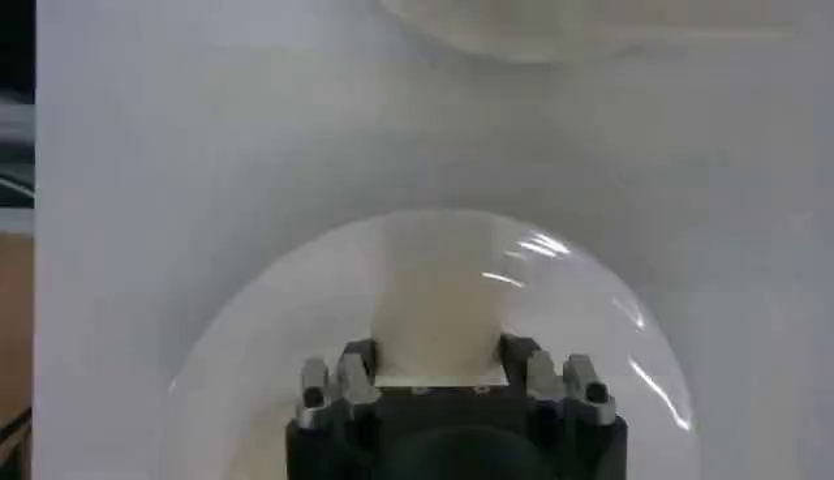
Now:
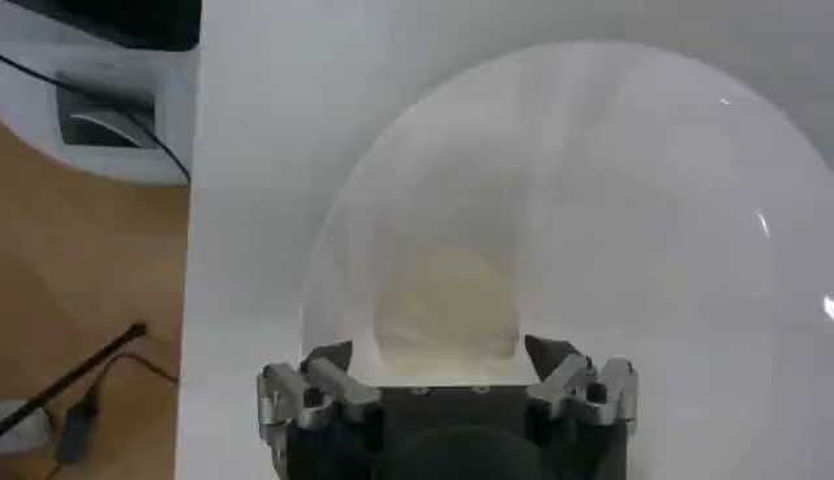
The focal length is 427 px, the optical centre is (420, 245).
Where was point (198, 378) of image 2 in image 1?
out of view
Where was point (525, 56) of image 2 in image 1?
[359, 226]
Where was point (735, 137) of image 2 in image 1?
[570, 284]
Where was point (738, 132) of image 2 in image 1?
[571, 280]
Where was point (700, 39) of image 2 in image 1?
[541, 183]
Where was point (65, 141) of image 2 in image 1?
out of view
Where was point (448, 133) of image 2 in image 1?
[289, 301]
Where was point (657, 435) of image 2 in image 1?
out of view
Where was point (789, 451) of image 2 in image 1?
out of view
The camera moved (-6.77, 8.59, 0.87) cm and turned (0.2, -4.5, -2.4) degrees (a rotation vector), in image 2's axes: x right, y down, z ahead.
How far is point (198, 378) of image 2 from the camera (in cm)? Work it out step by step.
Match in image 1: out of view, so can't triangulate
Depth ≈ 24.7 cm
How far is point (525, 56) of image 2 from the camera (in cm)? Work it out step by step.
Match in image 1: (359, 226)
Lens distortion: small
With the camera's turn undone = (359, 226) rotated by (-0.2, 4.5, 2.4) degrees = (394, 226)
Disparity in y = 226 − 56 = 170 px
Pixels from centre = 226 − 245 = -19 px
Depth = (focal length × move down − pixels from centre × move ahead) / disparity = (427 × 8.59 − (-19) × 0.87) / 170 = (3667.93 − (-16.53)) / 170 = 3684.46 / 170 = 21.7 cm
